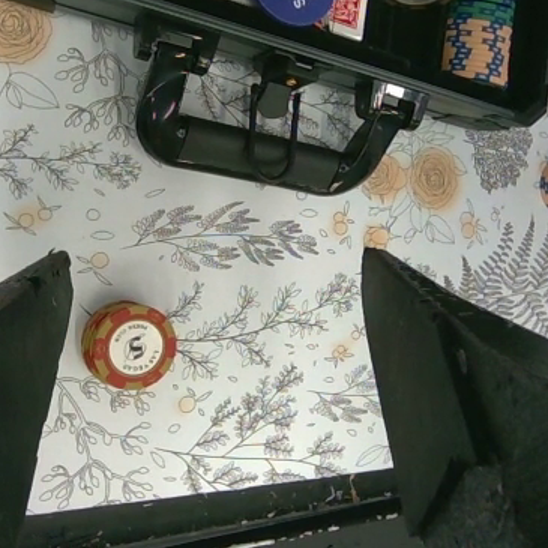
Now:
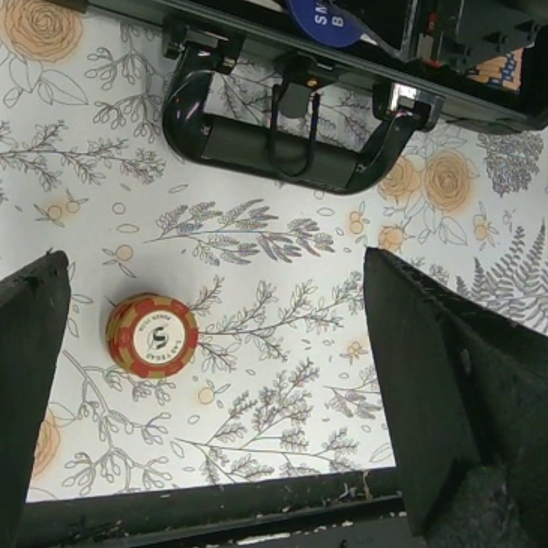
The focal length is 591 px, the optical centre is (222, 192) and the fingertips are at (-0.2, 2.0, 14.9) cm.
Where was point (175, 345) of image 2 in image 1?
[153, 355]
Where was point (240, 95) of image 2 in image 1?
[219, 94]
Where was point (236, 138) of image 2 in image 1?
[214, 140]
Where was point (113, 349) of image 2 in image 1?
[88, 360]
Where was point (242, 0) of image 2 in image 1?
out of view
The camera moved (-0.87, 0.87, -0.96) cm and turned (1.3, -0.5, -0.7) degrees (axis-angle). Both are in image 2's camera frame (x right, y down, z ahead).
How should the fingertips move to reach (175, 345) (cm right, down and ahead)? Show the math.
In image 1: (153, 355)
Lens distortion: small
Without the rotation = (153, 355) rotated by (-1.3, 0.5, 0.7) degrees = (156, 369)
Shift in y = 369 - 345 = 24 px
Pixels from centre = 369 - 192 = 177 px
Depth = (focal length · move down - pixels from centre · move ahead) / shift = (591 · 0.87 - 177 · (-0.96)) / 24 = (514.17 - (-169.92)) / 24 = 684.09 / 24 = 28.5 cm
Right of the camera = (x - centre x) · depth / focal length = (175 - 222) · 28.5 / 591 = -2.3 cm
Down from the camera = (y - centre y) · depth / focal length = (345 - 192) · 28.5 / 591 = 7.4 cm
From the fingertips = (right, down, depth) - fingertips = (-2.3, 7.4, 28.5) - (-0.2, 2.0, 14.9) = (-2.1, 5.4, 13.6) cm
Between the fingers? no
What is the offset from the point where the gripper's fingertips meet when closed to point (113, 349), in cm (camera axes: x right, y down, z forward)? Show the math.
In image 1: (88, 360)
Lens distortion: small
Without the rotation = (88, 360) rotated by (-1.3, 0.5, 0.7) degrees = (90, 373)
Shift in y = 373 - 349 = 24 px
Pixels from centre = 373 - 192 = 181 px
Depth = (focal length · move down - pixels from centre · move ahead) / shift = (591 · 0.87 - 181 · (-0.96)) / 24 = (514.17 - (-173.76)) / 24 = 687.93 / 24 = 28.7 cm
Right of the camera = (x - centre x) · depth / focal length = (113 - 222) · 28.7 / 591 = -5.3 cm
Down from the camera = (y - centre y) · depth / focal length = (349 - 192) · 28.7 / 591 = 7.6 cm
From the fingertips = (right, down, depth) - fingertips = (-5.3, 7.6, 28.7) - (-0.2, 2.0, 14.9) = (-5.1, 5.6, 13.8) cm
Between the fingers? no
